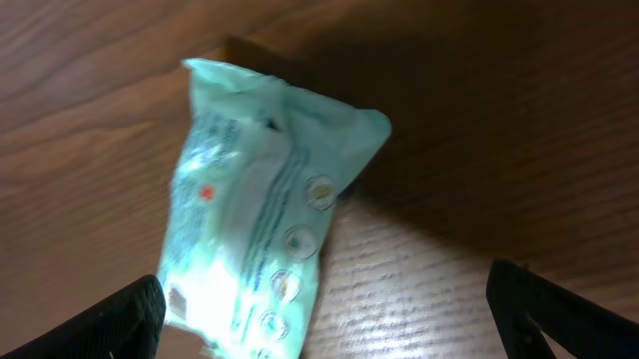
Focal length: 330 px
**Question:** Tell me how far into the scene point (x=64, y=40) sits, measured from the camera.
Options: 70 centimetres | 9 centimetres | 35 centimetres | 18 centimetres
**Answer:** 18 centimetres

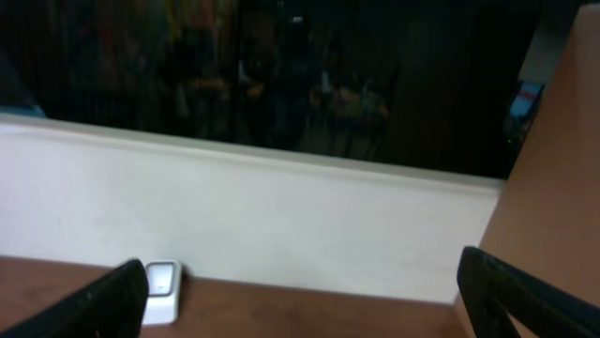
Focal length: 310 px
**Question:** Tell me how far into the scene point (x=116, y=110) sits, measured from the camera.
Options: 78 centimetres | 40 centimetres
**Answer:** 78 centimetres

